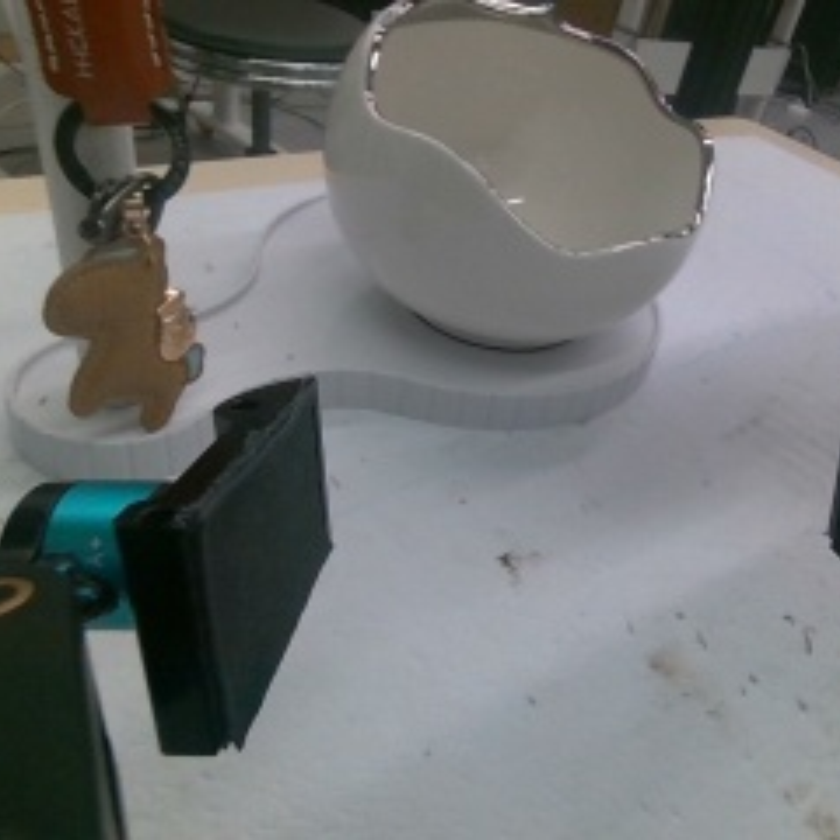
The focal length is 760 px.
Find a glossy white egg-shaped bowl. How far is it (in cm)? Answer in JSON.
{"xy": [516, 166], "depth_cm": 31.9}
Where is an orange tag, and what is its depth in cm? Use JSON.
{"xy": [99, 36], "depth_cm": 15.5}
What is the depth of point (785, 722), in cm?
19.8
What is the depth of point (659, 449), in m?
0.279
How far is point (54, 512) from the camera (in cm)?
7.7
